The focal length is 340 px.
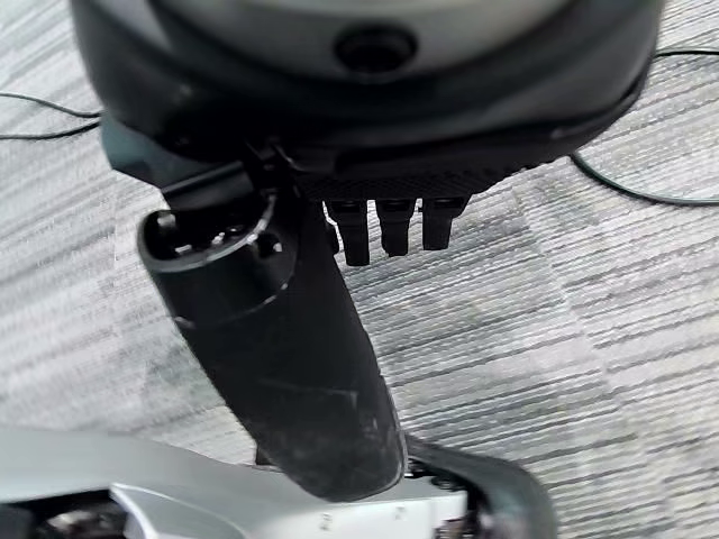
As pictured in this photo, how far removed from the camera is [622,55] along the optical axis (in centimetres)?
4.5

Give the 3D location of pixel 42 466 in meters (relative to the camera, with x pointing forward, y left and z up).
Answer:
(0.093, 0.087, -0.051)

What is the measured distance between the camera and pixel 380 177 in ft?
0.208

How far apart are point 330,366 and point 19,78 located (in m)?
0.778

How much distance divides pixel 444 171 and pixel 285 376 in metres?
0.051

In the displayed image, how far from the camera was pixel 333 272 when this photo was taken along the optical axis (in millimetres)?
75

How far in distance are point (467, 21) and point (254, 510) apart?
0.135 metres

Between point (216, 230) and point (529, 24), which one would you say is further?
point (216, 230)

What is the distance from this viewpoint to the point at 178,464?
11.3 cm

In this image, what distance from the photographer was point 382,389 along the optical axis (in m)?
0.094

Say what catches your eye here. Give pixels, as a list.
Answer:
- carpet (584, 338)

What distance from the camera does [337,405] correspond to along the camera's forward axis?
79mm

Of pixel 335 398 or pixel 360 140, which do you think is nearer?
pixel 360 140

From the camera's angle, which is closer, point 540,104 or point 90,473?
point 540,104

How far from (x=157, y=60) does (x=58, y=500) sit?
0.109 meters

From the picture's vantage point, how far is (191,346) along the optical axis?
0.063 metres

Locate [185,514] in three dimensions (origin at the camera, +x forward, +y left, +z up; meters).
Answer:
(0.095, 0.048, -0.066)

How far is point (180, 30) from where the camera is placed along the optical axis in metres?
0.041
